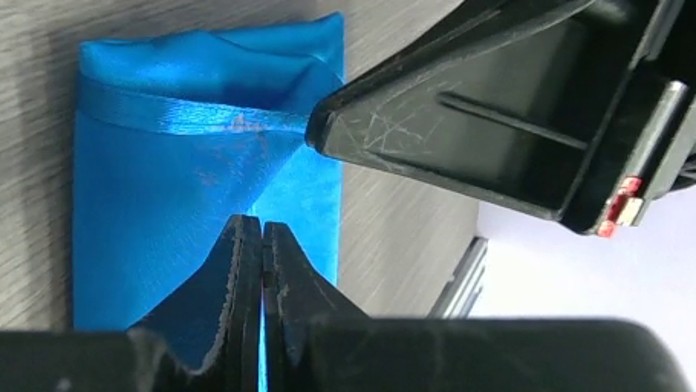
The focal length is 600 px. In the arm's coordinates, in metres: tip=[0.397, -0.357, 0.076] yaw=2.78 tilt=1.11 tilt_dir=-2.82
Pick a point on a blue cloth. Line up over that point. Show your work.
Blue cloth: pixel (190, 118)
Where the gripper would land: (176, 209)
Gap right in the picture ≈ 0.003 m
Gap up in the picture ≈ 0.026 m
Picture right, in the arm's axes = (cos(yaw), sin(yaw)) = (cos(2.78), sin(2.78)) = (-0.935, 0.354)
Picture up, in the arm's axes = (-sin(yaw), cos(yaw)) = (-0.354, -0.935)
Move = gap right * picture right + gap up * picture up = 0.003 * (-0.935, 0.354) + 0.026 * (-0.354, -0.935) = (-0.012, -0.023) m
Target = tip + move = (0.397, -0.357) + (-0.012, -0.023) = (0.385, -0.380) m
Length of the move = sqrt((-0.012)^2 + (-0.023)^2) = 0.026 m
Lined up before the move (within 0.02 m)? 0.026 >= 0.02, so no
